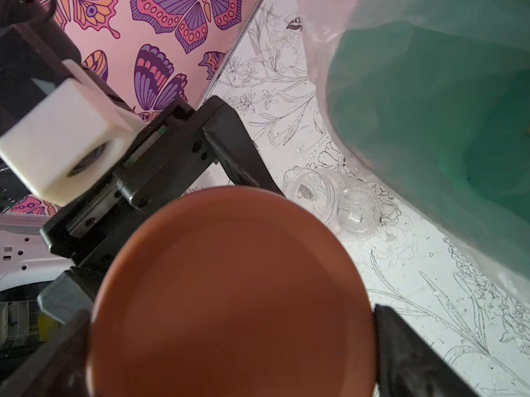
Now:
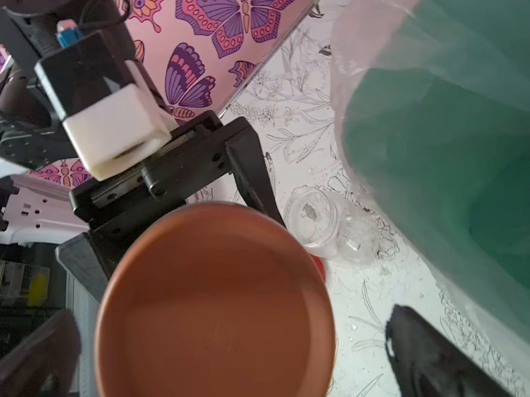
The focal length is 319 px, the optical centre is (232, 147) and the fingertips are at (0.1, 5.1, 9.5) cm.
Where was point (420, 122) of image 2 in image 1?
[405, 78]
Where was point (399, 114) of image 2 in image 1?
[383, 74]
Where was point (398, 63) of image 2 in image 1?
[374, 19]
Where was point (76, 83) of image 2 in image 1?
out of view
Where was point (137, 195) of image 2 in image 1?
[119, 212]
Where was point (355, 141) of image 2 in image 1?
[342, 111]
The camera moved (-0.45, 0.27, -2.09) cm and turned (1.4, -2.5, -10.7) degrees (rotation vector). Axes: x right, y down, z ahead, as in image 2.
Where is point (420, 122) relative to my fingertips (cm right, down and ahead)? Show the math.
In image 1: (405, 78)
Lens distortion: small
With the camera's turn undone = (405, 78) rotated by (-1.4, 2.5, 10.7) degrees = (432, 120)
Shift in x = 432 - 420 = 12 px
Pixels from centre = 432 - 232 = 200 px
Depth = (focal length · move right - pixels from centre · move ahead) / shift = (319 · (-0.45) - 200 · (-2.09)) / 12 = (-143.55 - (-418)) / 12 = 274.45 / 12 = 22.9 cm
Right of the camera = (x - centre x) · depth / focal length = (420 - 232) · 22.9 / 319 = 13.5 cm
Down from the camera = (y - centre y) · depth / focal length = (122 - 147) · 22.9 / 319 = -1.8 cm
From the fingertips = (right, down, depth) - fingertips = (13.5, -1.8, 22.9) - (0.1, 5.1, 9.5) = (13.4, -6.9, 13.4) cm
Between the fingers? no
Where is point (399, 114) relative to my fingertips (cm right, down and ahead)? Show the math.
In image 1: (383, 74)
Lens distortion: small
With the camera's turn undone = (383, 74) rotated by (-1.4, 2.5, 10.7) degrees = (410, 112)
Shift in x = 410 - 399 = 11 px
Pixels from centre = 410 - 232 = 178 px
Depth = (focal length · move right - pixels from centre · move ahead) / shift = (319 · (-0.45) - 178 · (-2.09)) / 11 = (-143.55 - (-372.02)) / 11 = 228.47 / 11 = 20.8 cm
Right of the camera ≈ 11.0 cm
Down from the camera ≈ -2.0 cm
From the fingertips = (right, down, depth) - fingertips = (11.0, -2.0, 20.8) - (0.1, 5.1, 9.5) = (10.9, -7.1, 11.3) cm
Between the fingers? no
